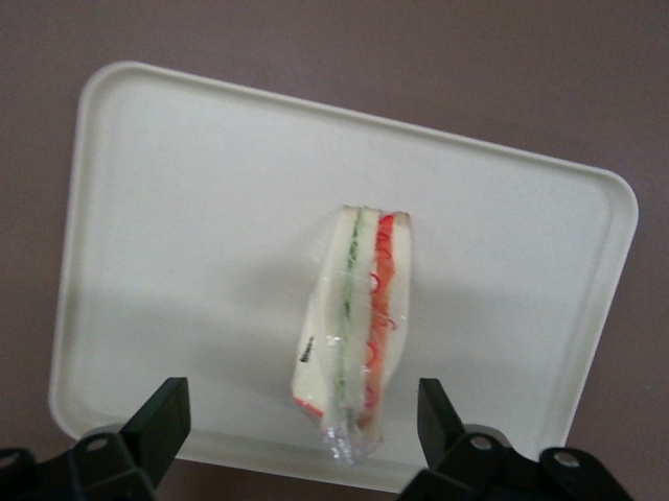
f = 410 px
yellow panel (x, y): no yellow panel in this image
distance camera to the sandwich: 23.2 centimetres
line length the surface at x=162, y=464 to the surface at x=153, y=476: 0.6 centimetres
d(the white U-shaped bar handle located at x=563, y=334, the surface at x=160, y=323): not in view
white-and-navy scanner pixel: not visible
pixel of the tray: x=188, y=209
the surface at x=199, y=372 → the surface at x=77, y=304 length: 9.6 centimetres
